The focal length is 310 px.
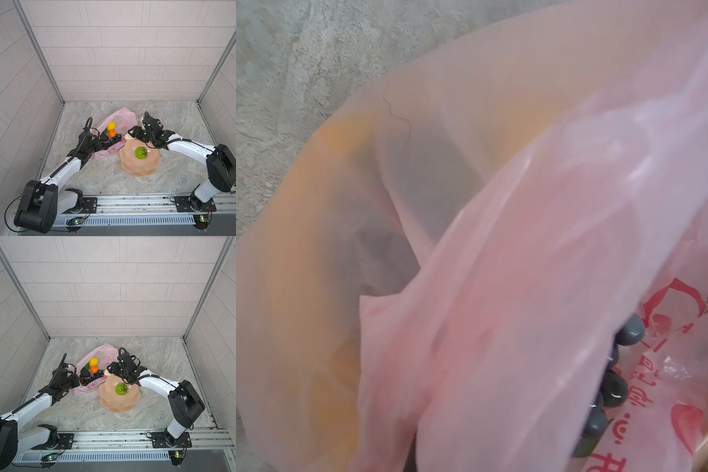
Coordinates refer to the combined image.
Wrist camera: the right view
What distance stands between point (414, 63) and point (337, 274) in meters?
0.159

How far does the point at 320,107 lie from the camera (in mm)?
186

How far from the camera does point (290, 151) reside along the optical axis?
0.553 ft

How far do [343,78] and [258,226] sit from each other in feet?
0.356

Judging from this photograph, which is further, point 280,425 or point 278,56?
point 278,56

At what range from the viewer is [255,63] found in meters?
0.174

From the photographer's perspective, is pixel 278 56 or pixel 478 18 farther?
pixel 478 18

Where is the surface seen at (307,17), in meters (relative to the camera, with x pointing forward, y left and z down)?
(0.201, 0.110, -0.135)

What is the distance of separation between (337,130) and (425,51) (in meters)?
0.103

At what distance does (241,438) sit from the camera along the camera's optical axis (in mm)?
117

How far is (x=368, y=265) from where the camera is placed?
0.164 metres

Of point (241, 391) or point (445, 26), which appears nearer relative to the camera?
point (241, 391)

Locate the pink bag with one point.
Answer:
(526,213)

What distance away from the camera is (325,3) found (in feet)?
0.695

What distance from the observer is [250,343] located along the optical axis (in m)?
0.130

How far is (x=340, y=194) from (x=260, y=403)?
0.108 m

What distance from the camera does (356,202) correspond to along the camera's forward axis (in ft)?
0.571

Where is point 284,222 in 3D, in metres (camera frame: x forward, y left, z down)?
(0.154, 0.102, -0.007)
